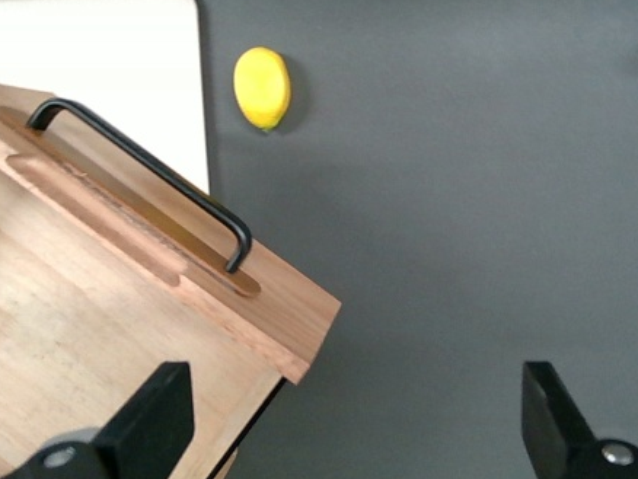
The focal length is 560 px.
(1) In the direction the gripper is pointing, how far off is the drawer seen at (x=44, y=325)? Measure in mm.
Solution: About 199 millimetres.
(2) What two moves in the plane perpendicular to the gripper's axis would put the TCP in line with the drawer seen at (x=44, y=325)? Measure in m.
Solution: The gripper should go 0.214 metres to the left and 0.068 metres down.
